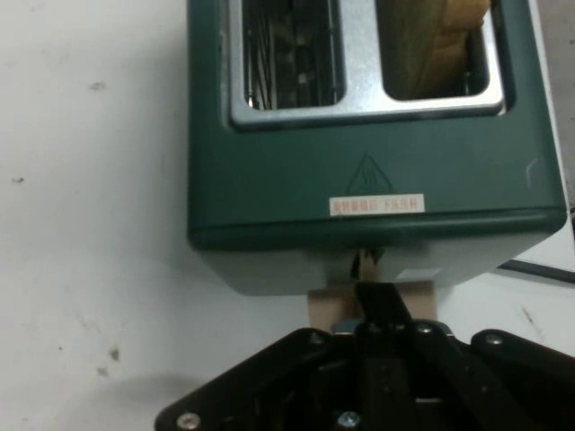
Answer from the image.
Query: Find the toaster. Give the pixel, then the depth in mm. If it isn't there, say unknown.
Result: (360, 161), 179 millimetres
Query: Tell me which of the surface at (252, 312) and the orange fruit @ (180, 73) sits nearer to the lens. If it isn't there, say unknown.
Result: unknown
